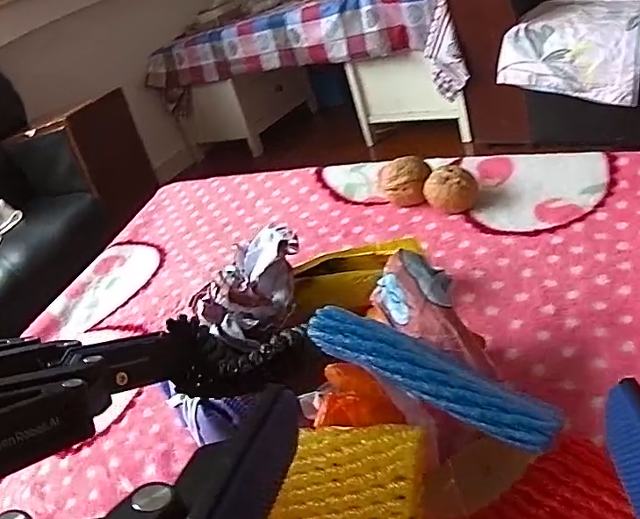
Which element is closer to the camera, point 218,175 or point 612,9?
point 612,9

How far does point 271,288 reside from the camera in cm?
28.9

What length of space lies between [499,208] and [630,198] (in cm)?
9.0

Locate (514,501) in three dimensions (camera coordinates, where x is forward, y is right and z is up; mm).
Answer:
(168, 64, -86)

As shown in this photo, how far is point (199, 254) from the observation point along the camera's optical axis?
0.44 m

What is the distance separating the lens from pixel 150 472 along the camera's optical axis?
0.26m

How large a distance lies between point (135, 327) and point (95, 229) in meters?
0.91

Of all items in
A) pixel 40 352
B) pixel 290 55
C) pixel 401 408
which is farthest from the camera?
pixel 290 55

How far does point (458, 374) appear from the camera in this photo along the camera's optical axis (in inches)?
6.53

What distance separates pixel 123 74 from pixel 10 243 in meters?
1.08

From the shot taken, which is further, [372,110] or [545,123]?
[372,110]

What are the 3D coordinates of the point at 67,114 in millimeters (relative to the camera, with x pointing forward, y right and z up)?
(1124, -600, 319)

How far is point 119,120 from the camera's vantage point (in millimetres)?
1226

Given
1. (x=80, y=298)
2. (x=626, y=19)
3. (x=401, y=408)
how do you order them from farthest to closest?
(x=626, y=19) > (x=80, y=298) > (x=401, y=408)

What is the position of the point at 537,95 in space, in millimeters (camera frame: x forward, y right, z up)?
(1339, 577, 451)

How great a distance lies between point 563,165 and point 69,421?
34.7 cm

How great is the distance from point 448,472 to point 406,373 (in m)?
0.04

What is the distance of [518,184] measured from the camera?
0.36 metres

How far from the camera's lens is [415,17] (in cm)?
142.8

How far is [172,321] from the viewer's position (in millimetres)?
232

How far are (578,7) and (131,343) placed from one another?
1501mm

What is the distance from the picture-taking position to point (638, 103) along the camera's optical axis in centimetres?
116.5

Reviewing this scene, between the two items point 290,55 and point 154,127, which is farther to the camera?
point 154,127
